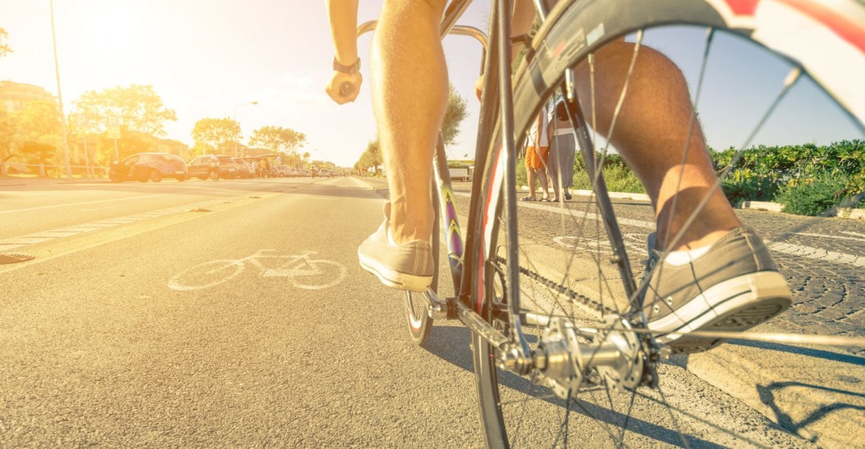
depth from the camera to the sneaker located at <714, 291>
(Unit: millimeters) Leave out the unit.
873
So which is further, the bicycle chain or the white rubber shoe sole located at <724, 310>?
bicycle chain
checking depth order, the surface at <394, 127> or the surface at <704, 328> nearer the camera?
surface at <704, 328>
